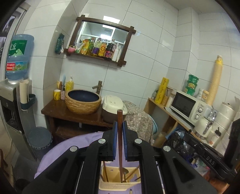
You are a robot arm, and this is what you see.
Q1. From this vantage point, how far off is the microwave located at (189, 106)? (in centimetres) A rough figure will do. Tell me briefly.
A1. 75 cm, roughly.

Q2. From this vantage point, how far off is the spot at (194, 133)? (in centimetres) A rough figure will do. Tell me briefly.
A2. 56 cm, roughly.

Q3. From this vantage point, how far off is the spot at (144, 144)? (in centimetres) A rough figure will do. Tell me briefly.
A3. 7 cm, roughly.

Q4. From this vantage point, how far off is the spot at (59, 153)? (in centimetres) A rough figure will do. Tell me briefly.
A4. 36 cm, roughly.

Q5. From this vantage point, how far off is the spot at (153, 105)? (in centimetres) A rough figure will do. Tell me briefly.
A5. 142 cm, roughly.

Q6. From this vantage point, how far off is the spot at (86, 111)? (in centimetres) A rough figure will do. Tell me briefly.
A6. 78 cm, roughly.

